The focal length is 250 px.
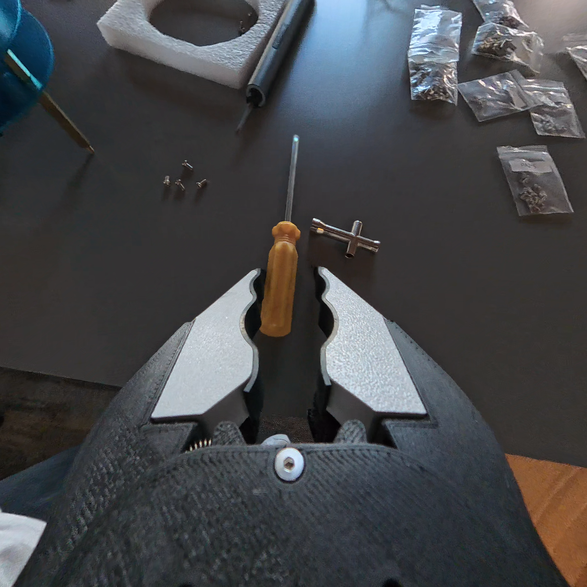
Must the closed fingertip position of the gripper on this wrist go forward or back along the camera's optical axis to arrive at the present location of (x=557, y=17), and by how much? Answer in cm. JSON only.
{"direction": "forward", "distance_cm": 8.7}

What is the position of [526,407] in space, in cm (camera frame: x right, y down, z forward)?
(13.4, 6.6, 14.1)

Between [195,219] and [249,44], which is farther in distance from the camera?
[249,44]

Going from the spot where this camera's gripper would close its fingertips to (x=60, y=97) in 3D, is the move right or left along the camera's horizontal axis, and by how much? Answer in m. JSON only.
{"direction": "left", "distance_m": 0.170}

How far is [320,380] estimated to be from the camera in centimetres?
7.4

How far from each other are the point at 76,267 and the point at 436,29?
0.333 m

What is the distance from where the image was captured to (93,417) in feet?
3.547

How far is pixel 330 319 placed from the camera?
9.9 centimetres

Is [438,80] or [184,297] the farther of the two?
[438,80]

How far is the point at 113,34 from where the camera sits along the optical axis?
18.8cm

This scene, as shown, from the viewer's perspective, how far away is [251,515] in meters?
0.043

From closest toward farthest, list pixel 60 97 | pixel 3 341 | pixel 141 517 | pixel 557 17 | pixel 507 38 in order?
pixel 141 517
pixel 3 341
pixel 60 97
pixel 507 38
pixel 557 17

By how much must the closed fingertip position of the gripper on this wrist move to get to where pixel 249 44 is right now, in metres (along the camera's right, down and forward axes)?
(-0.033, -0.180, 0.037)

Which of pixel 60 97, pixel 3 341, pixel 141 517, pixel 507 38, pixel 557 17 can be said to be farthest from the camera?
pixel 557 17

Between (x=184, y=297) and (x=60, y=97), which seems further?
(x=60, y=97)

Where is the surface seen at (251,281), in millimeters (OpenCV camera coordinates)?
(-20, -6, 119)

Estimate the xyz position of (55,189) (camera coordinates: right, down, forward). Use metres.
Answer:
(-0.157, -0.069, 0.163)

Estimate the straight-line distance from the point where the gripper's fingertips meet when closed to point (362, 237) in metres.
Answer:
0.051

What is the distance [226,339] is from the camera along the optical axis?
3.38 inches

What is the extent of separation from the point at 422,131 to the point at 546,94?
0.408 feet

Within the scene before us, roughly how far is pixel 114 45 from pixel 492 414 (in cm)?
37.3

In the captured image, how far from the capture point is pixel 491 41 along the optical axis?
0.720ft

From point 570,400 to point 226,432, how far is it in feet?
0.653

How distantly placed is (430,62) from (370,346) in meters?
0.259

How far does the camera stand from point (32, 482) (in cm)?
19.8

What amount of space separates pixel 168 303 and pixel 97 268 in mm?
50

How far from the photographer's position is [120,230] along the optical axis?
0.157 metres
